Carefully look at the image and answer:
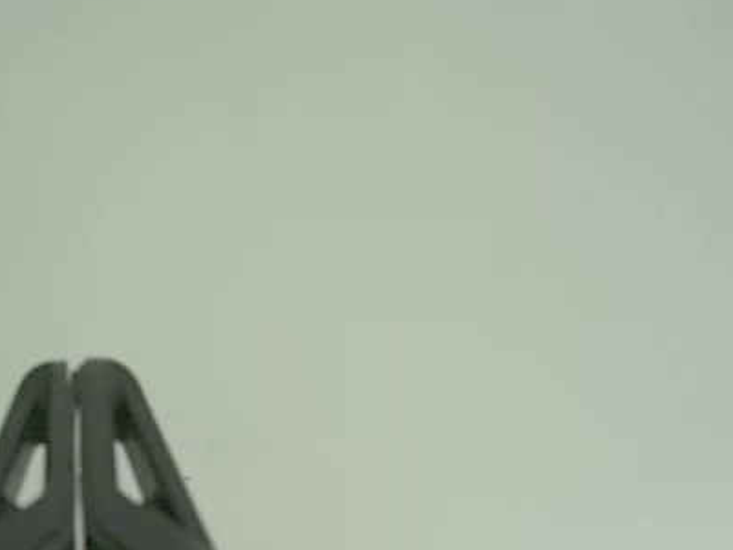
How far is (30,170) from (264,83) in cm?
17.6

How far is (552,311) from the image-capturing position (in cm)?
79.3

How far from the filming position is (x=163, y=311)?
70.9cm

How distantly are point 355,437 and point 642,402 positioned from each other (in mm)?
238

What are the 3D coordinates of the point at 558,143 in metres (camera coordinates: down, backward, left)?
(-0.093, -0.714, -0.127)

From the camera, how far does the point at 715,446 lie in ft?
2.98

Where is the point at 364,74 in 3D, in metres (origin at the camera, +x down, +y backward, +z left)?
(-0.138, -0.650, 0.004)

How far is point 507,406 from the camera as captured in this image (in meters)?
0.84

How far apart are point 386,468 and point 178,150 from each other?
36.4 centimetres

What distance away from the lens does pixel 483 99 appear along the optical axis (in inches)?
26.81

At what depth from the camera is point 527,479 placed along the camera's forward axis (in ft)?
2.91

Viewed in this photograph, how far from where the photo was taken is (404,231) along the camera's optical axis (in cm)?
72.2

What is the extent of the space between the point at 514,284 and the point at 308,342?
0.532ft

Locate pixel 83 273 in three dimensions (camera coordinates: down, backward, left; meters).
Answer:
(-0.004, -0.672, 0.213)

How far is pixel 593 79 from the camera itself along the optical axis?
694 mm

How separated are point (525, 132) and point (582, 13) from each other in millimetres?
84

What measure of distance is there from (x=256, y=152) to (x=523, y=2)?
0.636ft

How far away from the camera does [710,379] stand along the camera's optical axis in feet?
2.84
